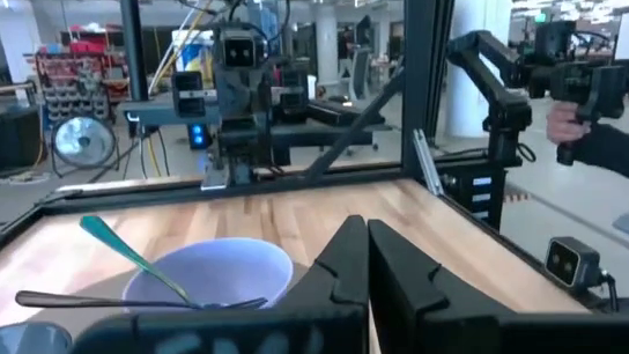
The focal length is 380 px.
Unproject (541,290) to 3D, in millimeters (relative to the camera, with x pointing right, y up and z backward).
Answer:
(224, -113, -356)

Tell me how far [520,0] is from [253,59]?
3.87m

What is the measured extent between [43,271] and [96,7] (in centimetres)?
392.2

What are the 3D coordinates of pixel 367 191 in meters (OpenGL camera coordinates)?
(0.083, -0.022, -0.583)

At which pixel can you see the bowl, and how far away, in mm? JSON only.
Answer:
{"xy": [213, 272], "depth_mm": 381}

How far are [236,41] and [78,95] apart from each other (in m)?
3.43

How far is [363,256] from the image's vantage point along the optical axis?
0.08 m

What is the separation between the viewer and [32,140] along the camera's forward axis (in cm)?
340.3

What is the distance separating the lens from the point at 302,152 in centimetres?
78.0

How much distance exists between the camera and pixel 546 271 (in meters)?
0.39

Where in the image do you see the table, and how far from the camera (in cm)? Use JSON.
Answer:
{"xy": [449, 240], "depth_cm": 44.8}

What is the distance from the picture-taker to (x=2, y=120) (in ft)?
10.66

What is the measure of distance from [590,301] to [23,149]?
4.02m

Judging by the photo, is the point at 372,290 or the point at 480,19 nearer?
the point at 372,290

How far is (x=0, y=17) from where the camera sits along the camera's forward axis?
348.4 centimetres

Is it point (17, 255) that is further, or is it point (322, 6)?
point (322, 6)

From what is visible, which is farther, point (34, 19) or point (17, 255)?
point (34, 19)

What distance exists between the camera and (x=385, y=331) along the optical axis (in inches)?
3.26

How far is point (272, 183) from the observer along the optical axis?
0.62m
